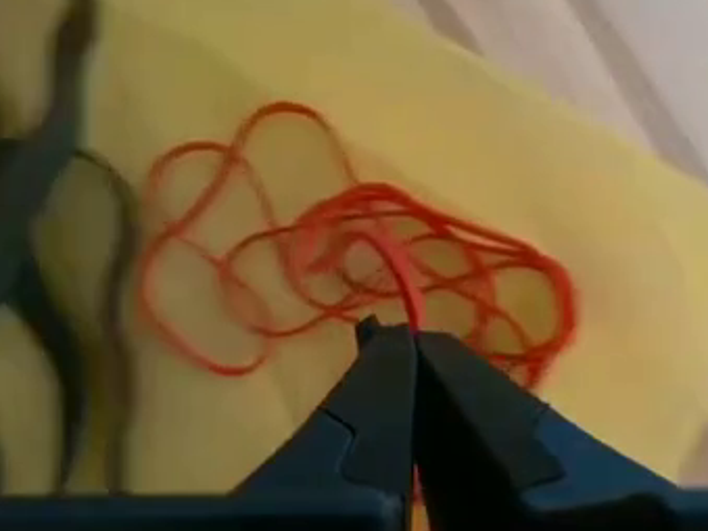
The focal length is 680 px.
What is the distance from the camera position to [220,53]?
205 mm

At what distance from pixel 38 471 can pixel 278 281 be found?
83mm

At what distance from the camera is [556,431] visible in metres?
0.071

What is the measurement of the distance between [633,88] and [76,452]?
0.197 meters

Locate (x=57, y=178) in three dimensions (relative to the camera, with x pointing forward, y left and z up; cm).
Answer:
(19.2, 8.4, 2.5)

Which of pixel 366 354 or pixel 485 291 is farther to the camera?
pixel 485 291

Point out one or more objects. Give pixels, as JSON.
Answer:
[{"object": "red rubber band", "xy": [381, 289]}]

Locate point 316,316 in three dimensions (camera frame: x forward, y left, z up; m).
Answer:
(0.194, 0.011, -0.014)

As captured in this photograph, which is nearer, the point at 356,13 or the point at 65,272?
the point at 65,272

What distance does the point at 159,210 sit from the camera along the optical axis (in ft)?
0.644

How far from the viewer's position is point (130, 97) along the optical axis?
0.201 meters

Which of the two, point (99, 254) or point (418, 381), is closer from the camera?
point (418, 381)

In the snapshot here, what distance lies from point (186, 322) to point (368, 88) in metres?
0.088

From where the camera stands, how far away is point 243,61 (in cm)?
20.5

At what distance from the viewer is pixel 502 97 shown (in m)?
0.210

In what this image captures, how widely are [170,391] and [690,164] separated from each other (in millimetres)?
170

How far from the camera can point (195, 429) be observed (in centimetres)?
19.0

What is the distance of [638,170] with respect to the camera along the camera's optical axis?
0.684ft
